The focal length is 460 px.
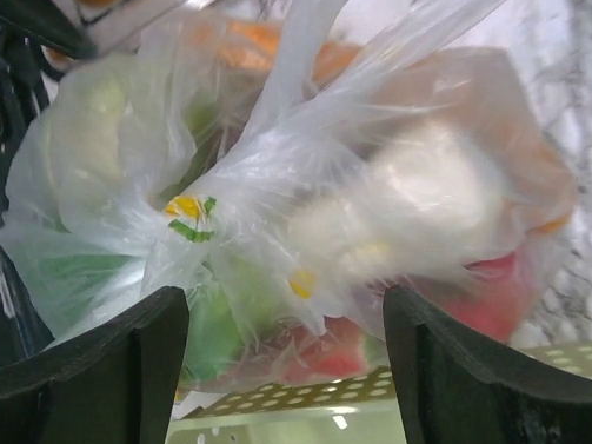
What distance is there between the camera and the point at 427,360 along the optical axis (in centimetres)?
9.8

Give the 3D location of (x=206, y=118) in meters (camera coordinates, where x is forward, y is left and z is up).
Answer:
(0.207, 0.040, 0.046)

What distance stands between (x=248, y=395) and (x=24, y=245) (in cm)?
14.0

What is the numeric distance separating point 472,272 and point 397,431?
151mm

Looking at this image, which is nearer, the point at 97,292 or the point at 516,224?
the point at 516,224

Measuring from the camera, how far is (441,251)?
161 millimetres

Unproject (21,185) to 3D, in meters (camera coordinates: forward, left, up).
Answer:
(0.226, 0.134, 0.018)

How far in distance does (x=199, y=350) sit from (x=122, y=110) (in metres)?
0.109

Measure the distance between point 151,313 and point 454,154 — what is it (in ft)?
0.361

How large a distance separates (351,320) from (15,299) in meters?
0.317

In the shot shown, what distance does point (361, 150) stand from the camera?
0.167 m

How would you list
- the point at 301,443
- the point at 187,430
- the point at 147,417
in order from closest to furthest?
the point at 147,417 → the point at 187,430 → the point at 301,443

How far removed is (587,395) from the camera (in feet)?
0.210

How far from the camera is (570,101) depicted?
0.247 meters

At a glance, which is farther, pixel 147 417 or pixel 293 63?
pixel 293 63

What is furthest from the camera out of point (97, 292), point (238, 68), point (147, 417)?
point (238, 68)

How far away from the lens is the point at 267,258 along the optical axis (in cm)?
16.9

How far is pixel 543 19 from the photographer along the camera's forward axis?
0.822ft

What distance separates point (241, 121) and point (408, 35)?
0.085m

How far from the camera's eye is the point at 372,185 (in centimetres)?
16.3

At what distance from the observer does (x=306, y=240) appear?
169 millimetres

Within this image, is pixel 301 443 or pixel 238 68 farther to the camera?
pixel 301 443

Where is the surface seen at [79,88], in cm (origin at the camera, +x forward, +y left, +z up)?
(22.6, 10.5, 6.4)
